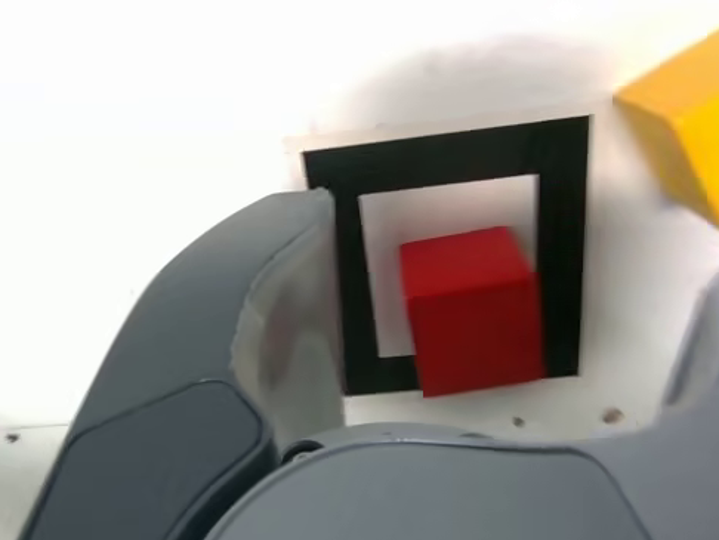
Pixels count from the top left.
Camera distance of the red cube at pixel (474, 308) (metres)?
roughly 0.180 metres
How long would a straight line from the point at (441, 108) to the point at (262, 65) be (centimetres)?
roughly 6.0 centimetres
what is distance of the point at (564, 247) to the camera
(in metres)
roughly 0.213 metres
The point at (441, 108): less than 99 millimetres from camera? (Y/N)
N
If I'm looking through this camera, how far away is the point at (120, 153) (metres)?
roughly 0.197 metres
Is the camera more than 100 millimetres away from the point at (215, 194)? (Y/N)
Y
